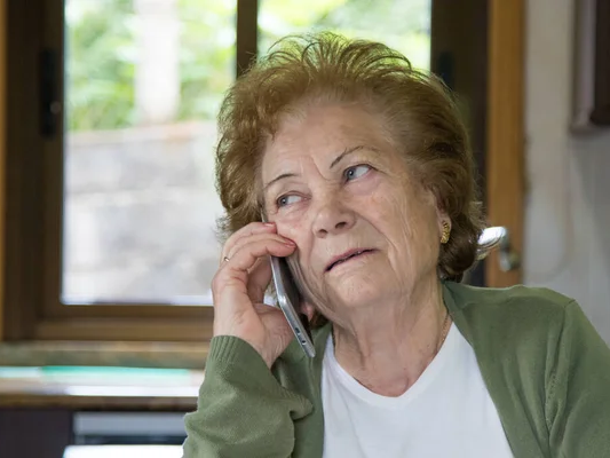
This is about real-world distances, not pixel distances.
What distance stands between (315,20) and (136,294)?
0.98m

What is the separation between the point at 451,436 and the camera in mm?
1292

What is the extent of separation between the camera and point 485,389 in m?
1.31

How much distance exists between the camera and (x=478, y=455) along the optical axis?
4.18 ft

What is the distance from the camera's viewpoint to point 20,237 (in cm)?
274

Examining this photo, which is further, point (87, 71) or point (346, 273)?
point (87, 71)

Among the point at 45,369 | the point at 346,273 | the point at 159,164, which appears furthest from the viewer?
the point at 159,164

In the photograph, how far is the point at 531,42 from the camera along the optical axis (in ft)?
8.72

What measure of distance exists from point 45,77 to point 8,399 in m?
1.03

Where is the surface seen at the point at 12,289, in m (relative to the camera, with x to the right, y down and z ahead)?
(-0.81, 0.17, 2.74)

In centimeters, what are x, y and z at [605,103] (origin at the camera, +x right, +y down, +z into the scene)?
(75, -31, 247)

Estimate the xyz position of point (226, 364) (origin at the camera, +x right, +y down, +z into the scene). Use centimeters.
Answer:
(-11, 18, 133)

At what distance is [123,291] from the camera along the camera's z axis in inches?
119

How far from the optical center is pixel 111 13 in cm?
295

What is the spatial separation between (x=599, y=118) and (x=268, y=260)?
4.30 ft

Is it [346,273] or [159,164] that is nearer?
[346,273]

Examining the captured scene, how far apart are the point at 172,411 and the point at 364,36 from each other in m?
1.25

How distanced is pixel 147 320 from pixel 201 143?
0.64m

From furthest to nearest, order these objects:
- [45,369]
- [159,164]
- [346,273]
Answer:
[159,164], [45,369], [346,273]

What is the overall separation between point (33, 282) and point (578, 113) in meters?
1.56

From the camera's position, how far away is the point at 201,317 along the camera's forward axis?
285 centimetres

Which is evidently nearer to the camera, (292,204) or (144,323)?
(292,204)

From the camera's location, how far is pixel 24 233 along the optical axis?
2.76 m
